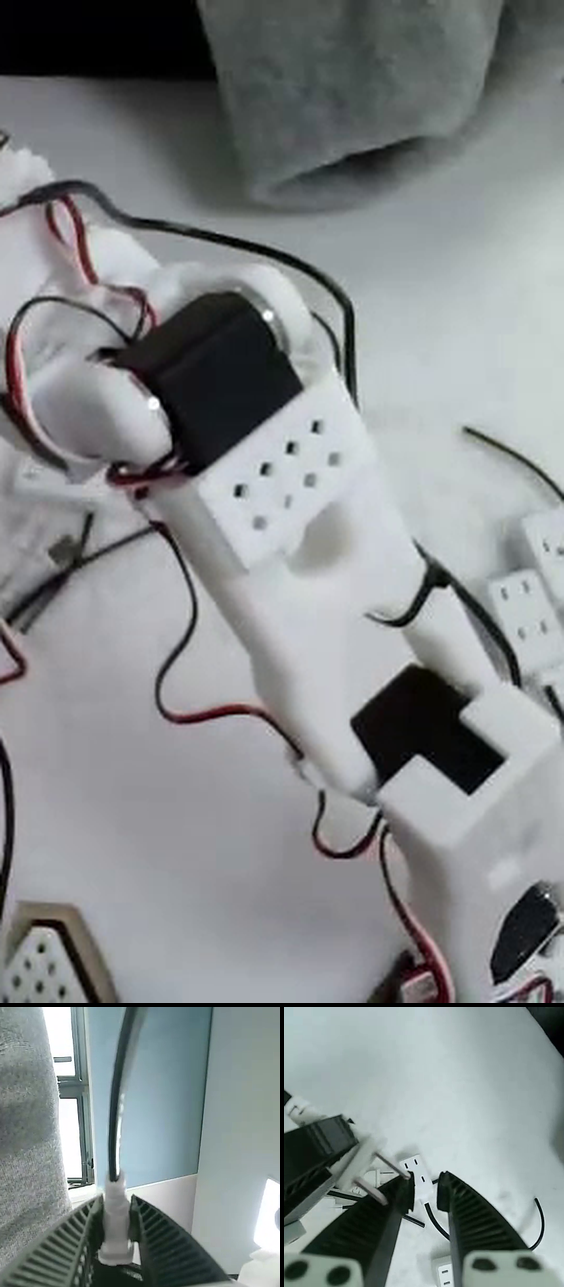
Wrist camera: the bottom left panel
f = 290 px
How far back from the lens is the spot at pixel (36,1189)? About 39.0 centimeters from the camera.
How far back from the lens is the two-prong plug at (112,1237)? About 12.2 centimeters from the camera.
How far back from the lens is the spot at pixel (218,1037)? About 225.6 centimeters from the camera.
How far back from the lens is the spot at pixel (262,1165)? About 209.8 centimeters from the camera.
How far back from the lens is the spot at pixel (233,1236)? About 251.4 centimeters from the camera.
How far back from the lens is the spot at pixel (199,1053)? About 234.8 centimeters from the camera.
